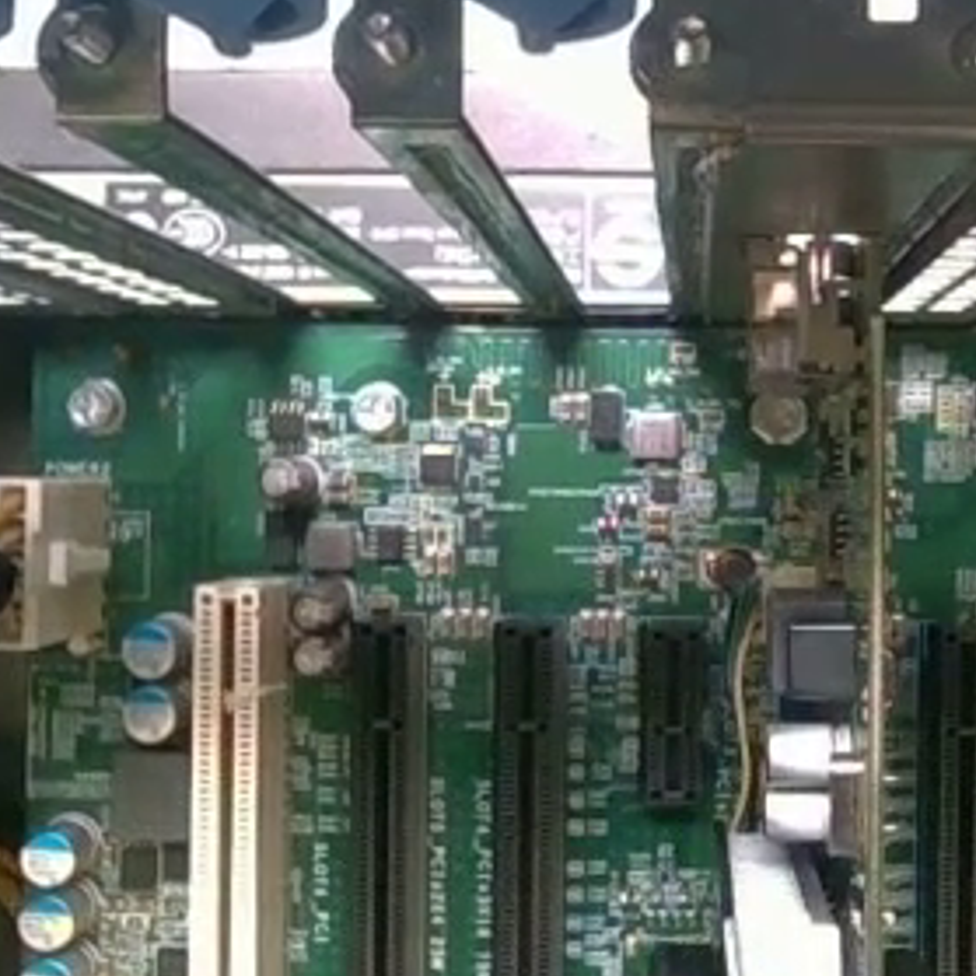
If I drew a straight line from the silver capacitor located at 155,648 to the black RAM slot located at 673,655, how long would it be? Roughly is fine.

3 inches

